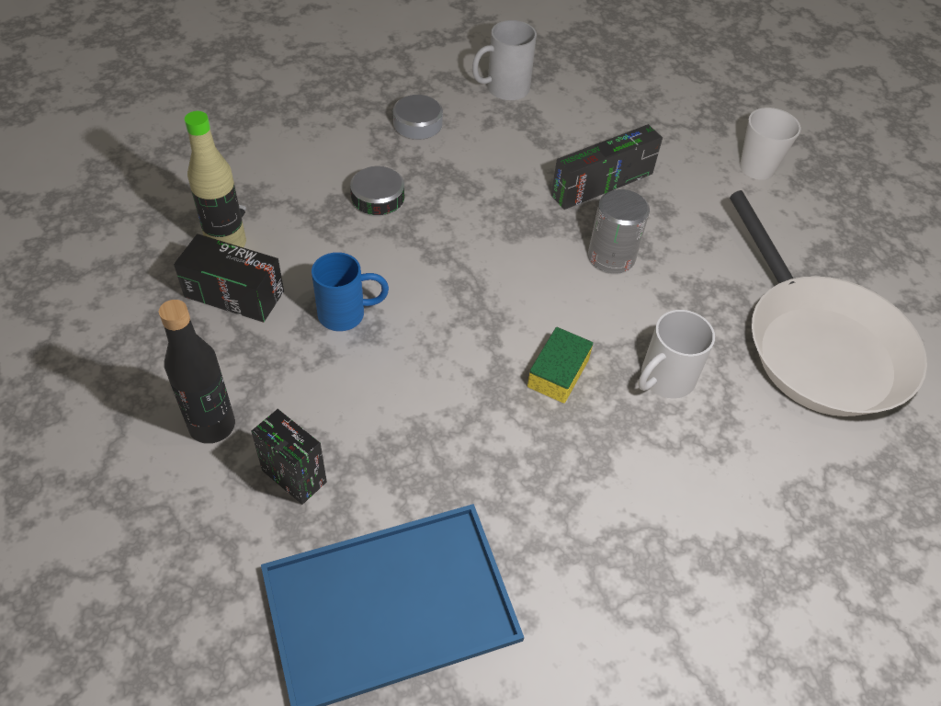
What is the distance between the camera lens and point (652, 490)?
1128 mm

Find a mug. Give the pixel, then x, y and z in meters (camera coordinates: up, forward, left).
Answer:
(345, 299), at (0.073, 1.207, 0.170)

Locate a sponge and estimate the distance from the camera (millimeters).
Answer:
(560, 364), 1191 millimeters

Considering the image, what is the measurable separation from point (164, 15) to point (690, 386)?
1.230 meters

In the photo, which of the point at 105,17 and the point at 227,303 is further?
the point at 105,17

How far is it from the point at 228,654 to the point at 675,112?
3.838 feet

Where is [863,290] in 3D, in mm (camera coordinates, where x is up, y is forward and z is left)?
(91, 1296, -573)

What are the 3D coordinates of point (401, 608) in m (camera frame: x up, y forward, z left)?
(-0.292, 1.016, 0.079)

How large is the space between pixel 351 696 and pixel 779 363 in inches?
28.82

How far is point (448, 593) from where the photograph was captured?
1030 millimetres

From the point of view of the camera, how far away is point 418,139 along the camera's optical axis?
1.512 m

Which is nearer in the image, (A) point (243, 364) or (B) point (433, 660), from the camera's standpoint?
(B) point (433, 660)

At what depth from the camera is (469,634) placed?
3.285 feet

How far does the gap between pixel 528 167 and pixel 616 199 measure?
24.4 centimetres

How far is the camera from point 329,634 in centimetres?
99.4

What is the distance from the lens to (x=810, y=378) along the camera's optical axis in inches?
48.92

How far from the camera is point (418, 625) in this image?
1005 mm

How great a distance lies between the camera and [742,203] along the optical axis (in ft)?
4.449

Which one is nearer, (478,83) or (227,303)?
(227,303)
